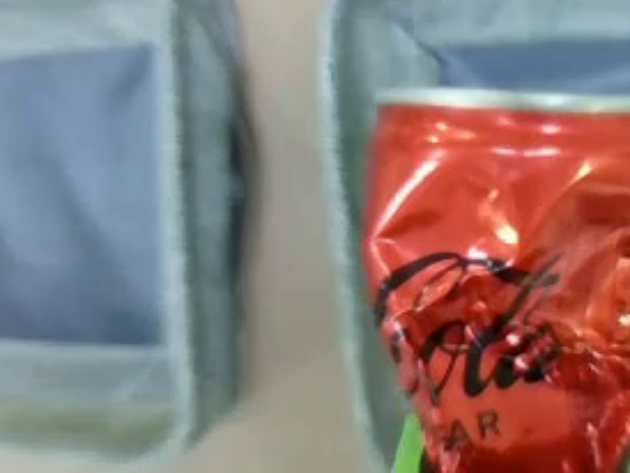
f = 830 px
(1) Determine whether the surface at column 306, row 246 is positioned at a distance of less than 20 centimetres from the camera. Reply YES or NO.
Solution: NO
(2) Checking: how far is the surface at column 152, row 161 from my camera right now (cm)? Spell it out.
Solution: forty-two centimetres
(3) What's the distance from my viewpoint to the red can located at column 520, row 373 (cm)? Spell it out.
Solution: twelve centimetres
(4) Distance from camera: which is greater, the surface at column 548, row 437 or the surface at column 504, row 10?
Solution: the surface at column 504, row 10
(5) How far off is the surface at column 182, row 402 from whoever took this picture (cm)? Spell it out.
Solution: thirty-five centimetres
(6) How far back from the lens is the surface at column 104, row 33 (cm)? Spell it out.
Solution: forty-two centimetres
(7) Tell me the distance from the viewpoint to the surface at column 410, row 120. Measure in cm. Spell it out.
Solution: twelve centimetres
